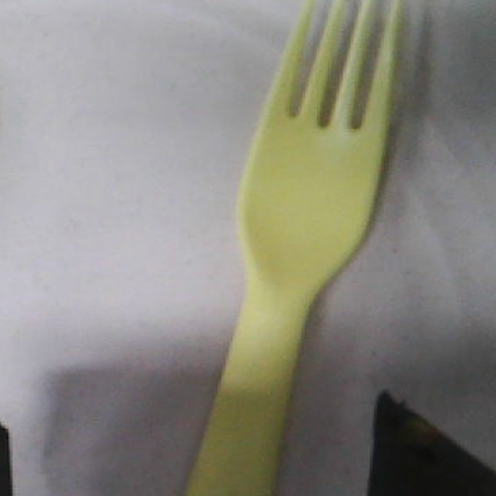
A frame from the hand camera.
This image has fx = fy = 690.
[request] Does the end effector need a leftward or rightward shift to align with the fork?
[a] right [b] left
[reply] [a]
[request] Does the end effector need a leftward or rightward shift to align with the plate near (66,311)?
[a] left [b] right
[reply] [a]
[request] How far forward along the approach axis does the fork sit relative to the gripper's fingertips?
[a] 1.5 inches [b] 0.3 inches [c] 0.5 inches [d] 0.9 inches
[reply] [a]
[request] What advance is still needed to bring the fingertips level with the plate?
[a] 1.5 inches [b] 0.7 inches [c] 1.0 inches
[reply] [a]
